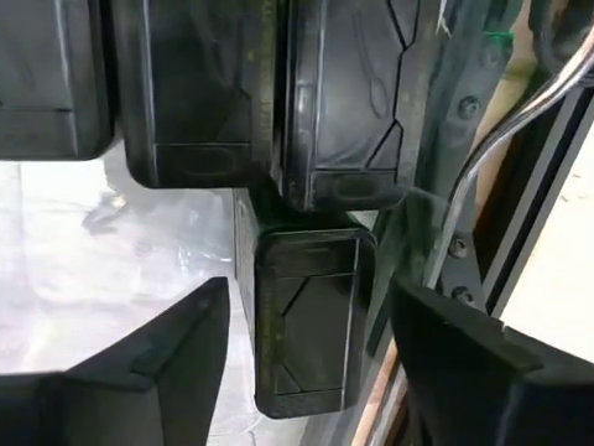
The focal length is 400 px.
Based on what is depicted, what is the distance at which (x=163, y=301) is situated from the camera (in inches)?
7.28

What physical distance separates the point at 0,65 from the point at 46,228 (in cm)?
11.4

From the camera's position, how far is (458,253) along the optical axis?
15.8cm

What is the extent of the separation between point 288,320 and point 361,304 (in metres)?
0.019

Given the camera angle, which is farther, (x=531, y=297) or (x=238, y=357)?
(x=531, y=297)

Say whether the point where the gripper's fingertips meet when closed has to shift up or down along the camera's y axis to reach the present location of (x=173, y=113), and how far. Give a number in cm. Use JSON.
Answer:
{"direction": "up", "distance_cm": 4.0}

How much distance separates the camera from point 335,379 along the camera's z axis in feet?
0.351

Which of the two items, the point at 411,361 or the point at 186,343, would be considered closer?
the point at 186,343

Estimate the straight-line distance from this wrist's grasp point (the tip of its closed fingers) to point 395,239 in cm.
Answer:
7.2

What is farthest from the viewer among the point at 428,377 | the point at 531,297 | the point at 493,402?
the point at 531,297

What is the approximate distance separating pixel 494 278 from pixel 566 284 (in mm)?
60

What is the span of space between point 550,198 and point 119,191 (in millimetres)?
196

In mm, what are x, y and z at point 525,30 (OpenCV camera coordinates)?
(87, -74, 158)

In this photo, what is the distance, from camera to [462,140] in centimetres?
16.1

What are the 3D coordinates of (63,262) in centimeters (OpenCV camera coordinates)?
(-10.2, 1.7, 16.9)

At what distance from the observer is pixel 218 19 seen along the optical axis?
0.234 feet

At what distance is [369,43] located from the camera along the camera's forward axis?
8.0 centimetres

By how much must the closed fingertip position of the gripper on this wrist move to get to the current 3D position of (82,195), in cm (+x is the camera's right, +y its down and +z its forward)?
(-9.3, -3.0, 5.1)

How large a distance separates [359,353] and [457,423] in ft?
0.110

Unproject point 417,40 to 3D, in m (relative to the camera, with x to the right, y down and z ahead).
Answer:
(0.024, -0.037, 0.082)

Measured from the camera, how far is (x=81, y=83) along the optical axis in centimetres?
7.0

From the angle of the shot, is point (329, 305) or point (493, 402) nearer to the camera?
point (493, 402)

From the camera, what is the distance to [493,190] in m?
0.197

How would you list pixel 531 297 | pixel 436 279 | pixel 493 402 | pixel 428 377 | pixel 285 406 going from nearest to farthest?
pixel 493 402 < pixel 428 377 < pixel 285 406 < pixel 436 279 < pixel 531 297

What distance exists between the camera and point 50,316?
0.579 feet

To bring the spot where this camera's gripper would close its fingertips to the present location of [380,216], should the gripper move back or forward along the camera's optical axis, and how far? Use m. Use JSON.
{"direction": "forward", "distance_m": 0.064}

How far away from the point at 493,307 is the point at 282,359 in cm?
15.3
